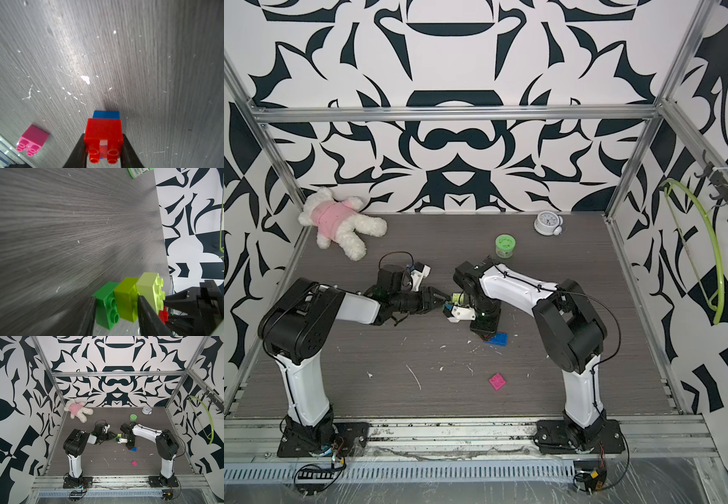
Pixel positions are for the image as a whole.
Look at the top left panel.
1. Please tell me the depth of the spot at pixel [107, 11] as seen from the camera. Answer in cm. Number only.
7.0
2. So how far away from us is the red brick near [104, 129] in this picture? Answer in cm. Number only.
8.6
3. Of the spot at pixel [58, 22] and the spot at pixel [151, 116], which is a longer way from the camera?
spot at pixel [151, 116]
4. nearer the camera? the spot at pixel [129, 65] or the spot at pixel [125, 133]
spot at pixel [129, 65]
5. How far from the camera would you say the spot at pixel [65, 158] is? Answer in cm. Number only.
18.0
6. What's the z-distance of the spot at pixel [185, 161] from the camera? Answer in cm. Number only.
15.3
